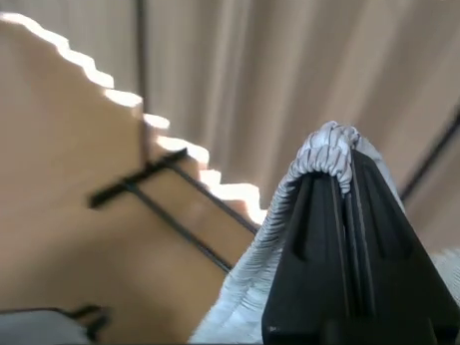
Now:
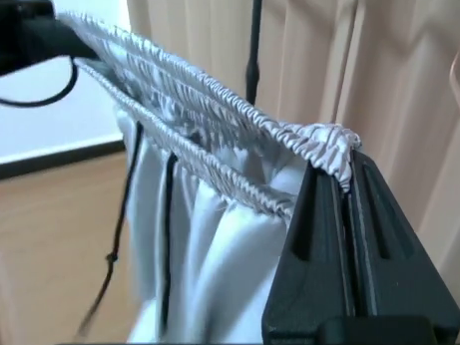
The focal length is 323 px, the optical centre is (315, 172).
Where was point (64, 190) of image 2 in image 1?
out of view
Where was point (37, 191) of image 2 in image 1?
out of view
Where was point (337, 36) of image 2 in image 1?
out of view
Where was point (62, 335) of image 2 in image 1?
out of view
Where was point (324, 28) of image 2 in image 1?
out of view
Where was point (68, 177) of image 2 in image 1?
out of view
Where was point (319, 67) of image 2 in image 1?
out of view
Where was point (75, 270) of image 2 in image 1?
out of view
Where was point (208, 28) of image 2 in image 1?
out of view
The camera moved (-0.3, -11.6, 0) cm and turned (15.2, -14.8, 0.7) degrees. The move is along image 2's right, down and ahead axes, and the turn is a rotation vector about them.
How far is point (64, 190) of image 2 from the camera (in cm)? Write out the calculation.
Same point in image 1: out of view, so can't triangulate
Estimated depth ~ 146.6 cm
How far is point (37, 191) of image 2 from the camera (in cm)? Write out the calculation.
Same point in image 1: out of view, so can't triangulate
Estimated depth ~ 144.3 cm
